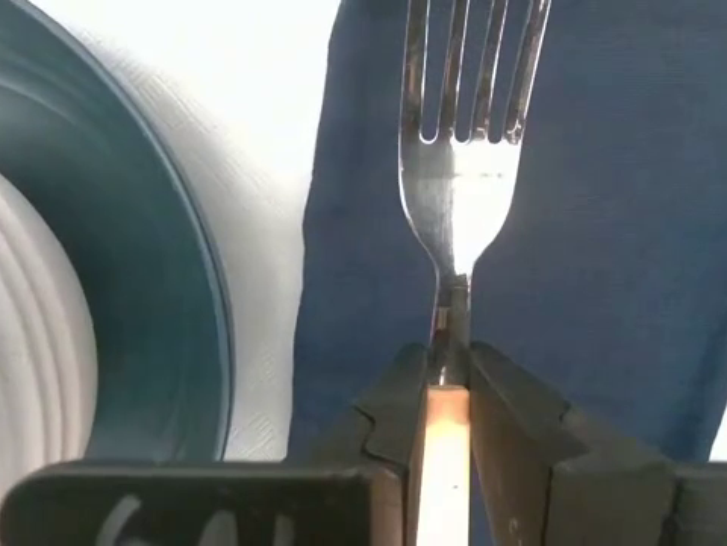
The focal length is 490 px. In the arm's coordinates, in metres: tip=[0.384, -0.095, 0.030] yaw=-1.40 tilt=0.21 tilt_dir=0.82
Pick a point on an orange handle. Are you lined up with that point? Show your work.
Orange handle: at (443, 417)
Going straight down, the gripper lands at: (448, 316)
Error right in the picture ~ 0.000 m
Error up in the picture ~ -0.005 m
Picture right, in the arm's axes = (cos(yaw), sin(yaw)) = (cos(-1.40), sin(-1.40)) = (0.170, -0.985)
Picture up, in the arm's axes = (-sin(yaw), cos(yaw)) = (0.985, 0.170)
Move = error right * picture right + error up * picture up = 0.000 * (0.170, -0.985) + (-0.005) * (0.985, 0.170) = (-0.005, -0.001) m
New position = tip + move = (0.384, -0.095) + (-0.005, -0.001) = (0.379, -0.096) m
Length of the move = sqrt((-0.005)**2 + (-0.001)**2) = 0.005 m
Lined up (within 0.02 m)? 0.005 < 0.02, so yes
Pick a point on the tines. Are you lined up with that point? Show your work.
Tines: at (489, 70)
Going straight down, the gripper lands at: (448, 316)
Error right in the picture ~ 0.008 m
Error up in the picture ~ 0.063 m
Picture right, in the arm's axes = (cos(yaw), sin(yaw)) = (cos(-1.40), sin(-1.40)) = (0.170, -0.985)
Picture up, in the arm's axes = (-sin(yaw), cos(yaw)) = (0.985, 0.170)
Move = error right * picture right + error up * picture up = 0.008 * (0.170, -0.985) + 0.063 * (0.985, 0.170) = (0.063, 0.003) m
New position = tip + move = (0.384, -0.095) + (0.063, 0.003) = (0.447, -0.092) m
Length of the move = sqrt(0.063**2 + 0.003**2) = 0.063 m
Lined up (within 0.02 m)? 0.063 >= 0.02, so no
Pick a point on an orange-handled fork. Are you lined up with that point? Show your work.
Orange-handled fork: at (468, 137)
Going straight down, the gripper lands at: (448, 316)
Error right in the picture ~ 0.003 m
Error up in the picture ~ 0.048 m
Picture right, in the arm's axes = (cos(yaw), sin(yaw)) = (cos(-1.40), sin(-1.40)) = (0.170, -0.985)
Picture up, in the arm's axes = (-sin(yaw), cos(yaw)) = (0.985, 0.170)
Move = error right * picture right + error up * picture up = 0.003 * (0.170, -0.985) + 0.048 * (0.985, 0.170) = (0.048, 0.005) m
New position = tip + move = (0.384, -0.095) + (0.048, 0.005) = (0.432, -0.090) m
Length of the move = sqrt(0.048**2 + 0.005**2) = 0.048 m
Lined up (within 0.02 m)? 0.048 >= 0.02, so no
